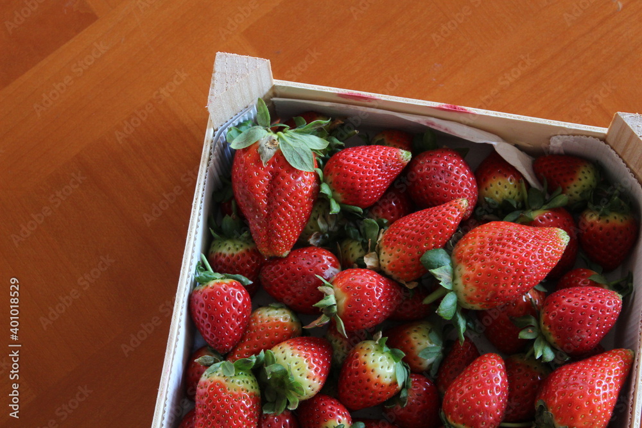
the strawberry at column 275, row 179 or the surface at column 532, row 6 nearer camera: the strawberry at column 275, row 179
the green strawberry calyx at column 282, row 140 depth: 367 millimetres
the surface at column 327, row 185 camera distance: 380 millimetres
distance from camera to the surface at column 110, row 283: 436 millimetres
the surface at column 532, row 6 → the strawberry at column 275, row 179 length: 178 millimetres
